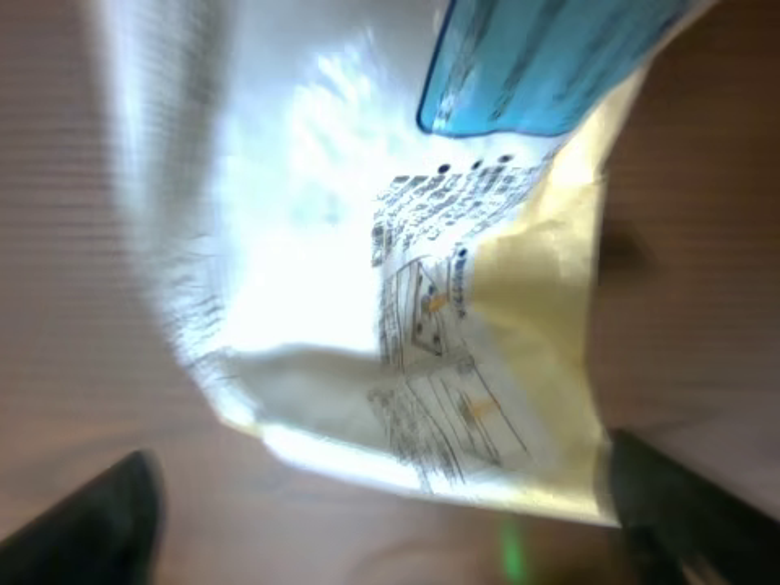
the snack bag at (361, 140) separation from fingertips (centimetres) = 8.3
